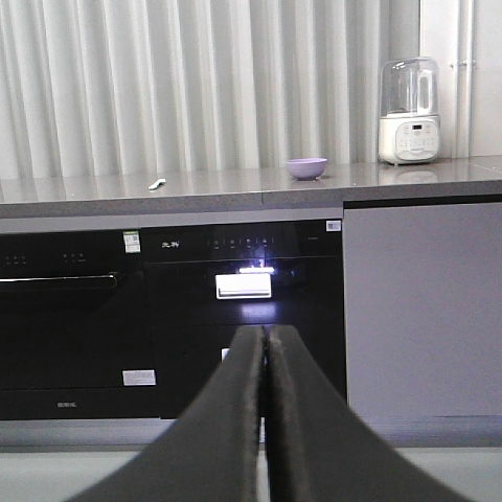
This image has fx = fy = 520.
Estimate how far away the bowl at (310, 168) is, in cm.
161.9
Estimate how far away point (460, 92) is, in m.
1.933
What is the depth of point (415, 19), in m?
1.928
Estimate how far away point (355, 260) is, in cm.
148.6
